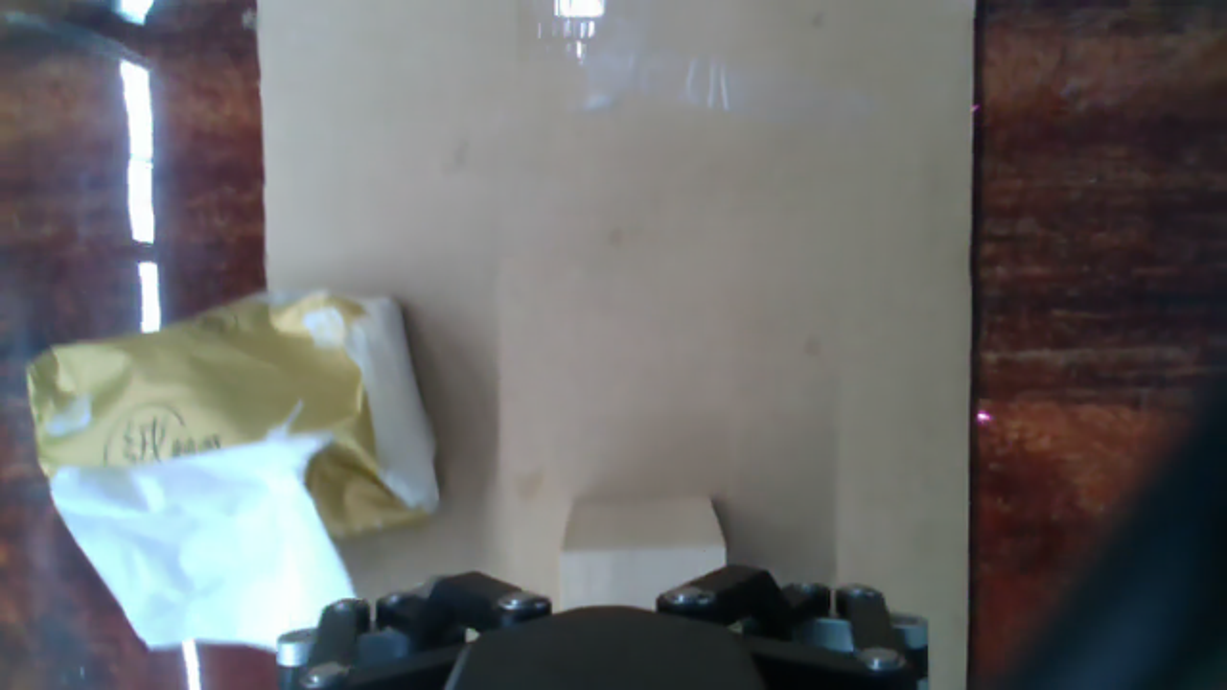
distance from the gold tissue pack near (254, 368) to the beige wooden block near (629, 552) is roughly 15.4 cm
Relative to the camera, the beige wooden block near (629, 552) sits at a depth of 31.5 cm.
